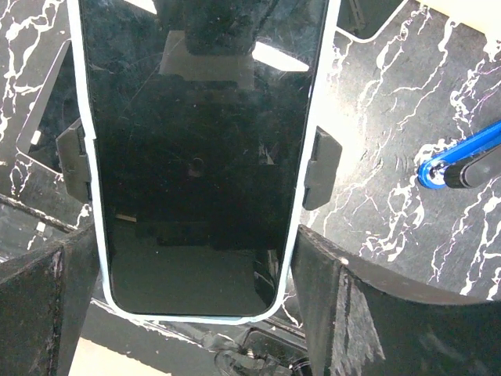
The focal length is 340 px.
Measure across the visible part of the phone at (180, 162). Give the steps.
Actual size ≈ 7.2 cm
Opposite edges: (88, 162), (307, 162)
Apparent size = 307 - 88 = 219 px
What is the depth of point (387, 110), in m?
0.40
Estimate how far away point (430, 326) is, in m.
0.06
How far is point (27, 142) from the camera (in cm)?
40.1
